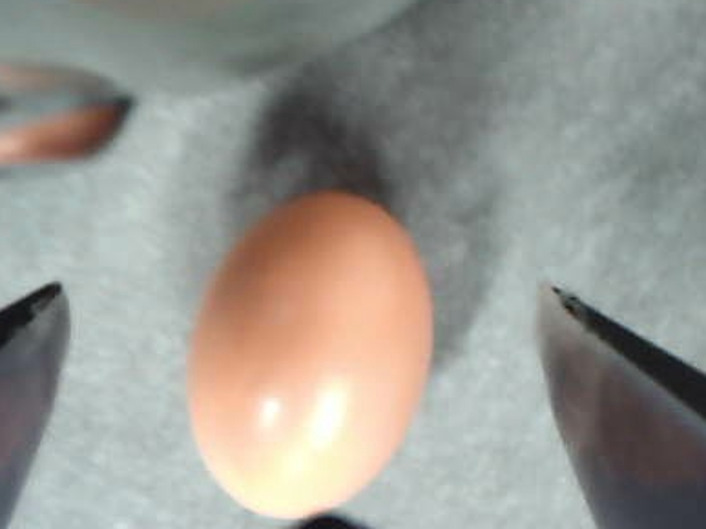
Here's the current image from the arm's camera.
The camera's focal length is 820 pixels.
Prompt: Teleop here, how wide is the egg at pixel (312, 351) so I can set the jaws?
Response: The physical width of the egg at pixel (312, 351) comes out to 4.2 centimetres.

